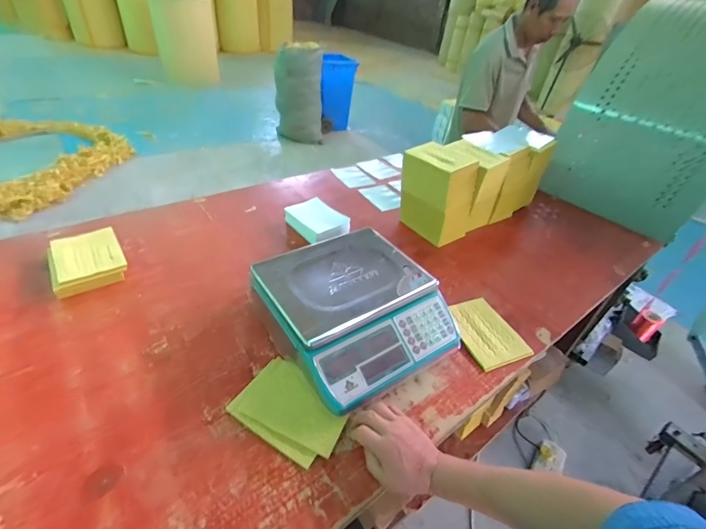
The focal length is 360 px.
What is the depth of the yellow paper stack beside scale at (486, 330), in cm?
73.5
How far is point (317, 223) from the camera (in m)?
0.932
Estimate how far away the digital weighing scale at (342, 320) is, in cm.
68.5
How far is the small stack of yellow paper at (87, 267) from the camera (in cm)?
76.4
